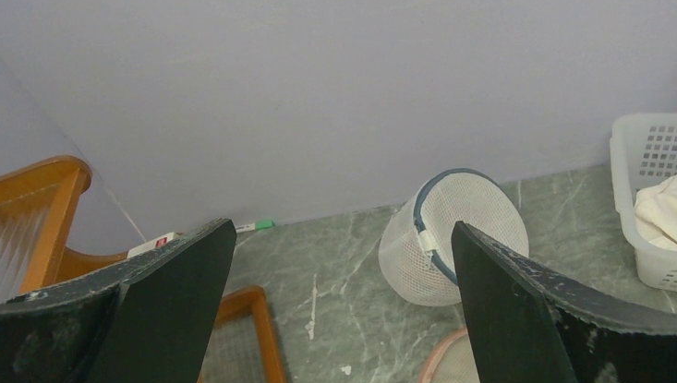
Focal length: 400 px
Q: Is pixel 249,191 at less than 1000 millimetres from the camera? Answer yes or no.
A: Yes.
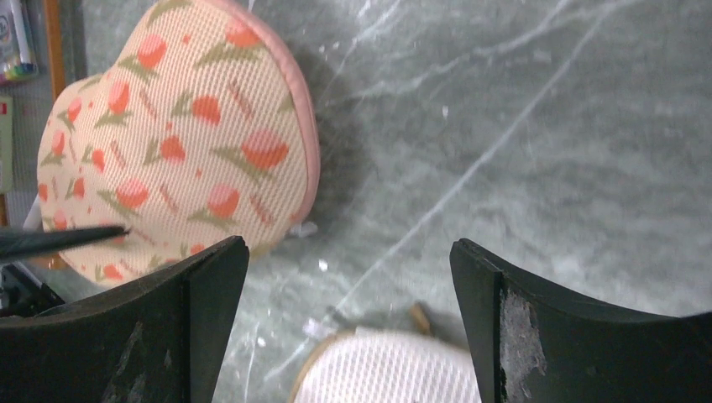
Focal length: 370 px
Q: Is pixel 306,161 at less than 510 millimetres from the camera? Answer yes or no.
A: Yes.
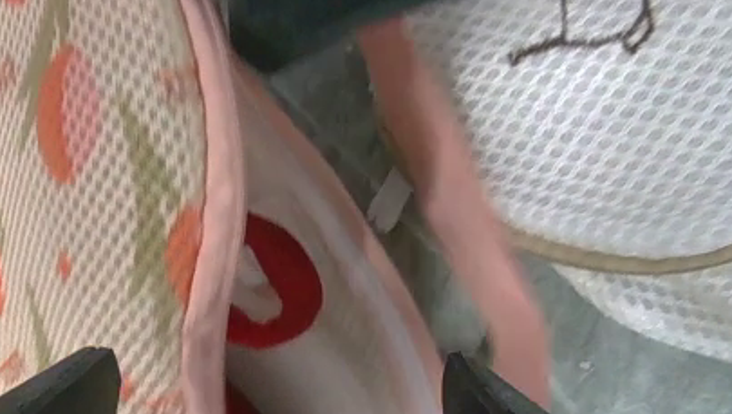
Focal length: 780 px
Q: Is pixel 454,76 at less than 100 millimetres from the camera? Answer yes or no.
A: No.
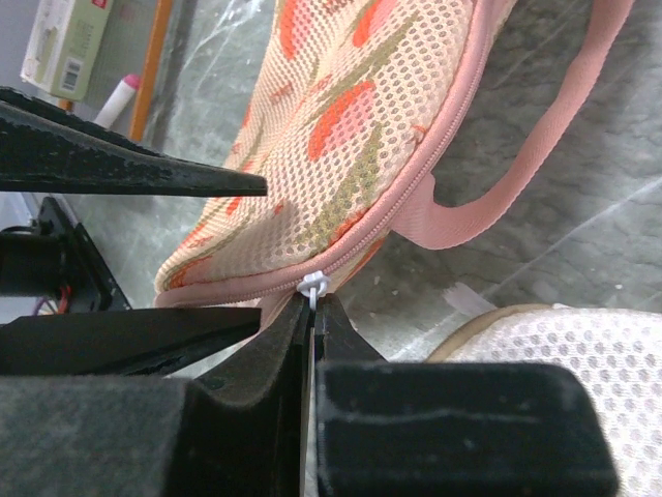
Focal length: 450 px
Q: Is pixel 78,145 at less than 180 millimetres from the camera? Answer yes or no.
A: Yes.
